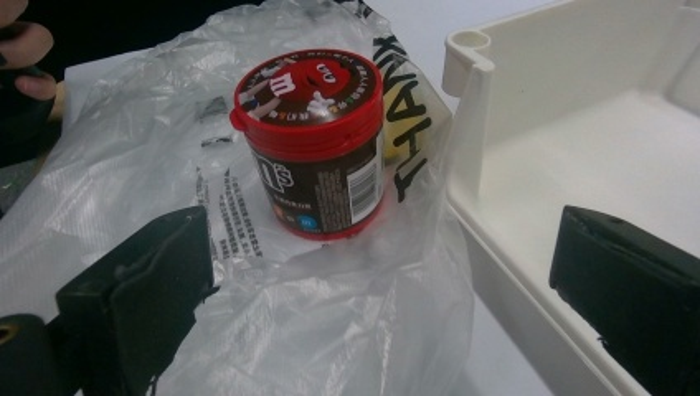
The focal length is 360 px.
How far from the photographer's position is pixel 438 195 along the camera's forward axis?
142 millimetres

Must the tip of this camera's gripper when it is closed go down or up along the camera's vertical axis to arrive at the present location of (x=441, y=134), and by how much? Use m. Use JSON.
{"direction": "up", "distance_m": 0.037}

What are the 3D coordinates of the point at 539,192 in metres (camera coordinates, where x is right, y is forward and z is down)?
(0.105, 0.198, -0.003)

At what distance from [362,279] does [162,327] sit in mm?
90

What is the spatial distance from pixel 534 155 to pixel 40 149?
1.177 ft

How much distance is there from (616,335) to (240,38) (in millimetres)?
270

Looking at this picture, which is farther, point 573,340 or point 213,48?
point 213,48

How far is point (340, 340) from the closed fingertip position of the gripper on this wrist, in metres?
0.048

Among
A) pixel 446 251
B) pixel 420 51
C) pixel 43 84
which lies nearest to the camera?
pixel 446 251

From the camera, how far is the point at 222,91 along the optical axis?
9.53 inches

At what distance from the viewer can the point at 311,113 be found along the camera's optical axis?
0.454 ft

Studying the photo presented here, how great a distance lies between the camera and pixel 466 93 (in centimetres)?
14.8

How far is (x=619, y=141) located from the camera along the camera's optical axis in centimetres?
22.0

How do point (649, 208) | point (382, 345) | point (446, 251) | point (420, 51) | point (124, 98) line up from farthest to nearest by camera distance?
point (420, 51), point (124, 98), point (649, 208), point (446, 251), point (382, 345)

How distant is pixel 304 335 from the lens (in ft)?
0.427

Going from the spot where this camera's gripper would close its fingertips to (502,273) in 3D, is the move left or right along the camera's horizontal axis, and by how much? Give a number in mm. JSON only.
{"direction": "right", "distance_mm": 54}

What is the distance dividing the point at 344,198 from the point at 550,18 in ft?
0.445

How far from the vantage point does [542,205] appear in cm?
19.1

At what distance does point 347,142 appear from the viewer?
0.471ft

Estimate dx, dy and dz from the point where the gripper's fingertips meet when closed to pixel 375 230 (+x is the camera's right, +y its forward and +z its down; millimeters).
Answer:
(5, 74, 10)

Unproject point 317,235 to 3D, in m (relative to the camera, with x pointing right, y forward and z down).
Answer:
(-0.016, 0.182, 0.019)

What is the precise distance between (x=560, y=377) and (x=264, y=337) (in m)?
0.112

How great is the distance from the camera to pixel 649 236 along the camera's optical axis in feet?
0.231

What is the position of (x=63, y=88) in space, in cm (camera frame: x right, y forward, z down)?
(-25.0, 31.2, -9.6)

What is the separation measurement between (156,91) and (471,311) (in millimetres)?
214

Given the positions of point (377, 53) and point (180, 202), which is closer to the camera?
point (180, 202)

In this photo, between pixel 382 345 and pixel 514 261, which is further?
pixel 514 261
